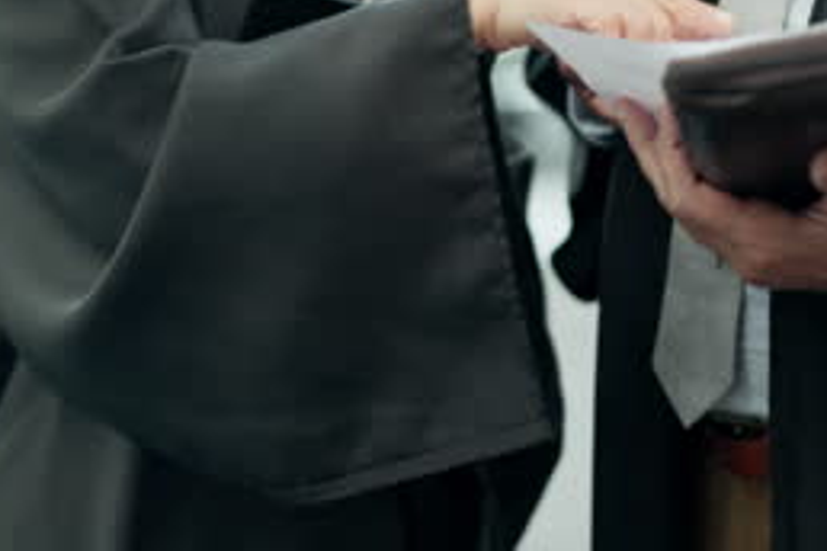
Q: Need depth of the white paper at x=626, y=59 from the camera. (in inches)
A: 57.8 in
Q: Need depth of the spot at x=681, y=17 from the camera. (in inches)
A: 62.5 in
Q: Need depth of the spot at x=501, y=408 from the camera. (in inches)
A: 62.6 in
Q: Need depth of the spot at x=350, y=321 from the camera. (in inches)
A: 63.1 in
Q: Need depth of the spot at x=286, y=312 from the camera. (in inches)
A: 63.0 in
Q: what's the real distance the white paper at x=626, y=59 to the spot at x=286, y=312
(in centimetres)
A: 32.0 cm
